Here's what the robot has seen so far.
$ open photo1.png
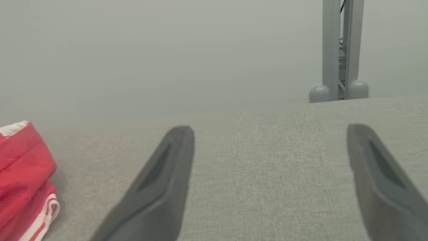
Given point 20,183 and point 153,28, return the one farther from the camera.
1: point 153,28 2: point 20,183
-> 1
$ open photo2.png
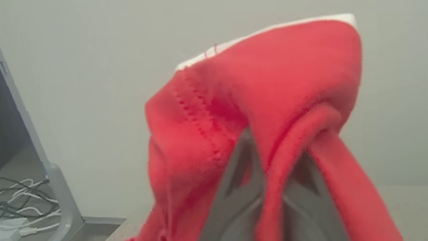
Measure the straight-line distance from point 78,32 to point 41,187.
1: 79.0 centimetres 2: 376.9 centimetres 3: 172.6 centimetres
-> 1
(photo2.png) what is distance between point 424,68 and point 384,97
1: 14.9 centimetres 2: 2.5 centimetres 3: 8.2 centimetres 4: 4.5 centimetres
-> 3
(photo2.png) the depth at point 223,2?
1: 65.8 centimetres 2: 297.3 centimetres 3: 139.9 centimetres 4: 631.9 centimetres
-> 1
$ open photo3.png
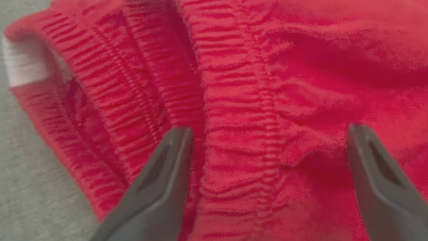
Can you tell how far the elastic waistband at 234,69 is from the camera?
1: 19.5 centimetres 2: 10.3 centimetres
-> 2
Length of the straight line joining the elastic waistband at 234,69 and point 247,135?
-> 1.8 centimetres.
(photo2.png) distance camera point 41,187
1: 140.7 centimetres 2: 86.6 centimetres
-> 1
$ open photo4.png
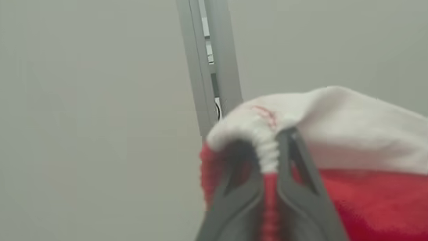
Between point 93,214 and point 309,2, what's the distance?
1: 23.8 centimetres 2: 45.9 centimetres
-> 2
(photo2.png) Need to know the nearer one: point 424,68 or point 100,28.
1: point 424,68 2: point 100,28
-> 1
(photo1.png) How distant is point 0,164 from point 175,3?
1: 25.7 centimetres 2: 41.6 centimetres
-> 2
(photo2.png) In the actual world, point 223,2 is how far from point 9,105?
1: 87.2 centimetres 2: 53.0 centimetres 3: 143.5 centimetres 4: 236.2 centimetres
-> 3
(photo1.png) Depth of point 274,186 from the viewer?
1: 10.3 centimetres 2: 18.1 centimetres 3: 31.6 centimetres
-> 3
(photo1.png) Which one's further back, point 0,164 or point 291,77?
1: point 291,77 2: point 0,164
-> 1
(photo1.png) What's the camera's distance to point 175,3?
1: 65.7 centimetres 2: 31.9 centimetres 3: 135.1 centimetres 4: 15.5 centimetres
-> 1
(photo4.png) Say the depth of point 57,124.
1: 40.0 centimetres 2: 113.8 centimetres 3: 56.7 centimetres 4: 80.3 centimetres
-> 3
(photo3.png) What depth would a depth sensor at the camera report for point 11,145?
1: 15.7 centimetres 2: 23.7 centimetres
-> 1
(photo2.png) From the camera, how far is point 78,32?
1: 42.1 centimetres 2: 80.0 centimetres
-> 2
